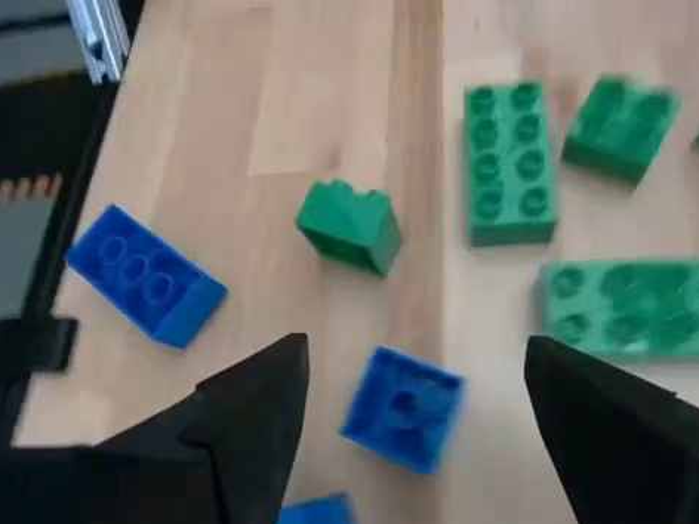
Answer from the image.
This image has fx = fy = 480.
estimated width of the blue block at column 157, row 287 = 3cm
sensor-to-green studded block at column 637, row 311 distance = 15cm
